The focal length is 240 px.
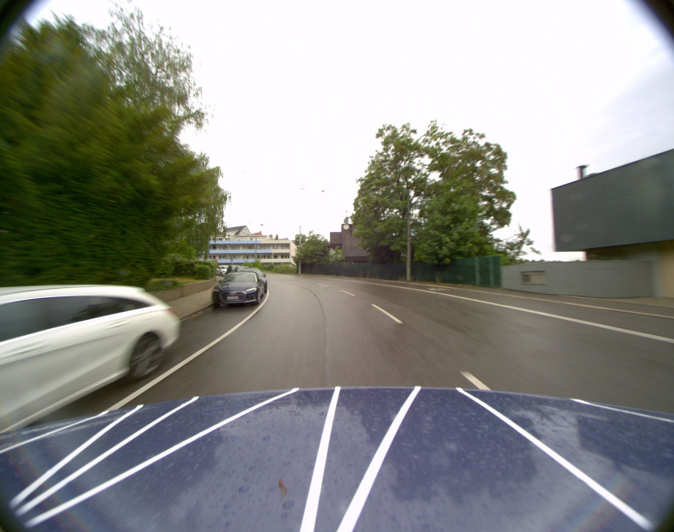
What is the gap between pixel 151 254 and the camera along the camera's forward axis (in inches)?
326

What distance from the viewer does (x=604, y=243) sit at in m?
10.8

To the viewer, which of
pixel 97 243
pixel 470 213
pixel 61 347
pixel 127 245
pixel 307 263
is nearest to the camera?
pixel 61 347

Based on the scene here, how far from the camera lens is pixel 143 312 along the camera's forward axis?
12.2 feet

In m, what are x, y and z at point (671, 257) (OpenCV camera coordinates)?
(13.44, -0.45, 9.56)

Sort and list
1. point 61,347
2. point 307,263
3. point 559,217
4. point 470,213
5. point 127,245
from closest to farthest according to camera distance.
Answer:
point 61,347 → point 127,245 → point 559,217 → point 470,213 → point 307,263

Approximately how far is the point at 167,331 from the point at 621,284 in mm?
15836

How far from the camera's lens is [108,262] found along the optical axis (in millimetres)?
6799

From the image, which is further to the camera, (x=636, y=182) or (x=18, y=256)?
(x=636, y=182)

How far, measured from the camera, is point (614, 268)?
9.92m

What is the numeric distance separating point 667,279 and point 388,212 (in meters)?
24.3

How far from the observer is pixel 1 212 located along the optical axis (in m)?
4.61

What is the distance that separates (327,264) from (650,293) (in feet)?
101

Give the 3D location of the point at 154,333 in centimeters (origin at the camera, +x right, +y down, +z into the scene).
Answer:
(-285, 100, 367)

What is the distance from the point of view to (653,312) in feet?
22.2

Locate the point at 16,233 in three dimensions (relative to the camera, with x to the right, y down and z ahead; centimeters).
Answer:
(-662, -73, 487)

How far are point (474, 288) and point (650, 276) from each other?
6522 mm

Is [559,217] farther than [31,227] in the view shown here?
Yes

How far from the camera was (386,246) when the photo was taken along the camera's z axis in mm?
24638

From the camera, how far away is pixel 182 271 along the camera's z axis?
55.2 feet

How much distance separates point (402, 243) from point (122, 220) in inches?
722

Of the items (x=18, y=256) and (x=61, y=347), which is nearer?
(x=61, y=347)

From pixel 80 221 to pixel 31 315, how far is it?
4.92m
